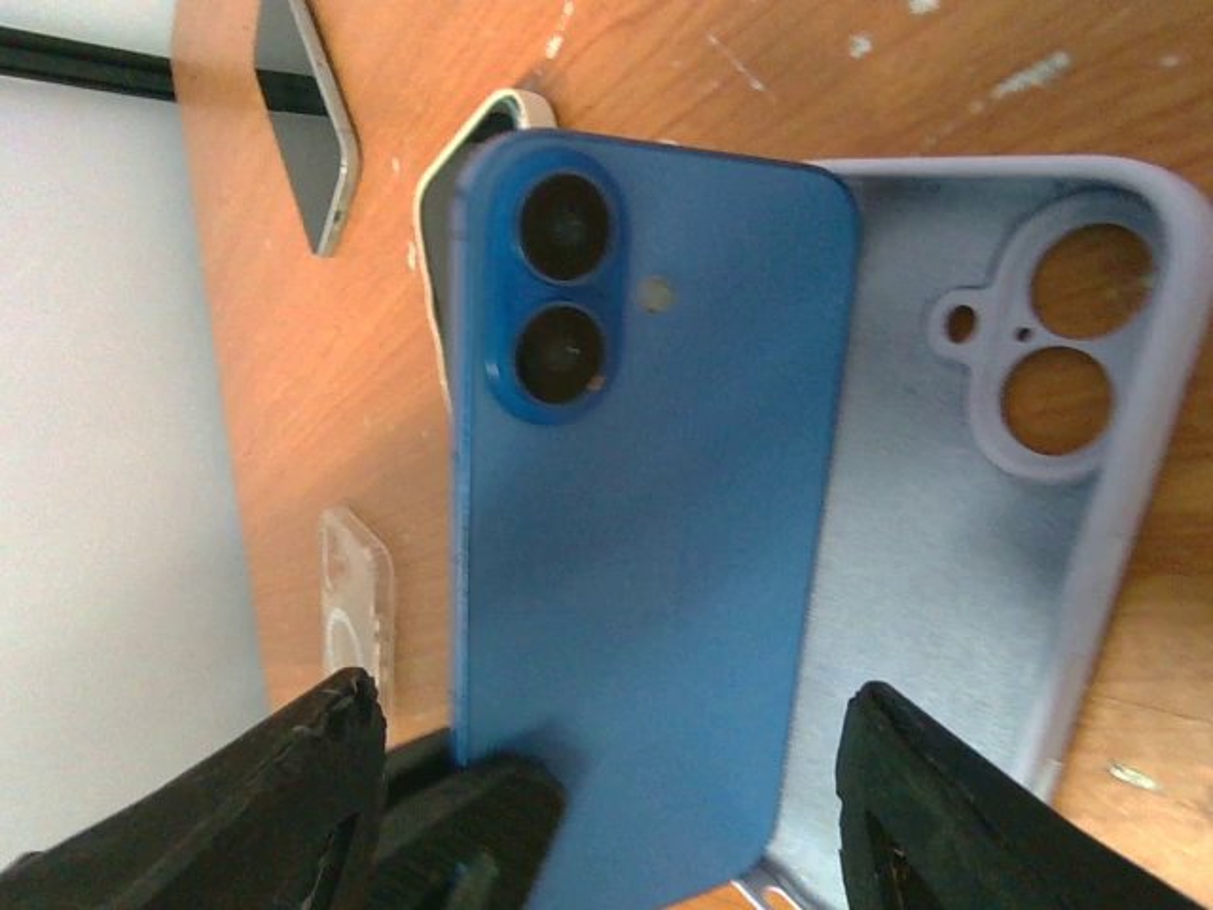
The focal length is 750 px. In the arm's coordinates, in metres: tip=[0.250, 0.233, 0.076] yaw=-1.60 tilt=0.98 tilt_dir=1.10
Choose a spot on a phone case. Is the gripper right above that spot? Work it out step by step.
Phone case: at (975, 550)
Spot straight below the gripper: (910, 602)
Error right in the picture ≈ 0.012 m
Error up in the picture ≈ 0.012 m
Picture right, in the arm's axes = (cos(yaw), sin(yaw)) = (cos(-1.60), sin(-1.60)) = (-0.029, -1.000)
Picture up, in the arm's axes = (-sin(yaw), cos(yaw)) = (1.000, -0.029)
Move = error right × picture right + error up × picture up = 0.012 × (-0.029, -1.000) + 0.012 × (1.000, -0.029) = (0.012, -0.012) m
Target = tip + move = (0.250, 0.233) + (0.012, -0.012) = (0.262, 0.221) m
Length of the move = √(0.012² + (-0.012)²) = 0.017 m
Lined up (within 0.02 m)? 0.017 < 0.02, so yes
